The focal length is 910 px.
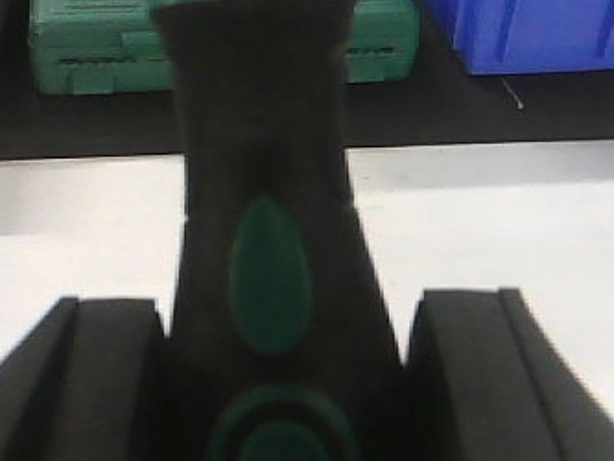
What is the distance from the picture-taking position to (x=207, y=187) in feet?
0.334

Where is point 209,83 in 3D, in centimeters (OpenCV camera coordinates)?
(-1.1, -1.6, 9.8)

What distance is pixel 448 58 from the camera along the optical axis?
2.876 ft

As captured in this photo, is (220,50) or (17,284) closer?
(220,50)

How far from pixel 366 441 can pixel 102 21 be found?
69.6 cm

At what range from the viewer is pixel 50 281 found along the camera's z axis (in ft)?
2.186

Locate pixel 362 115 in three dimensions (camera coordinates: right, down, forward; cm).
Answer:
(5.0, -10.5, 82.3)

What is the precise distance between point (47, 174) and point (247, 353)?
2.277 ft

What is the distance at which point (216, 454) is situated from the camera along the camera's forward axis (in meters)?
0.102

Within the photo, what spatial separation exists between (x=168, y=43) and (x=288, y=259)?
0.089 ft

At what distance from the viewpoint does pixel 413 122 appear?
0.833m

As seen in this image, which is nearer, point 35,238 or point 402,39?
point 35,238

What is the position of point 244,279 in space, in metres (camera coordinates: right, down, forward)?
(-0.007, 0.005, 0.101)

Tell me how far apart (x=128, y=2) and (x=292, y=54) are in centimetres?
71.3

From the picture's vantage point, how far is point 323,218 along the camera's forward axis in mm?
102

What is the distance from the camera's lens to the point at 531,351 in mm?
101

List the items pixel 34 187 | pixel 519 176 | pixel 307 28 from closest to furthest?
1. pixel 307 28
2. pixel 34 187
3. pixel 519 176

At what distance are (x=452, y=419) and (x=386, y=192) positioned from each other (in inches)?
27.14

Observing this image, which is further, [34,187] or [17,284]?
[34,187]

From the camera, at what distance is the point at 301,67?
98mm

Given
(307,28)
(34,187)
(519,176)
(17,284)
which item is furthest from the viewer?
(519,176)

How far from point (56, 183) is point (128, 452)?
690 mm

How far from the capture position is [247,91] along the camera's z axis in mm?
98
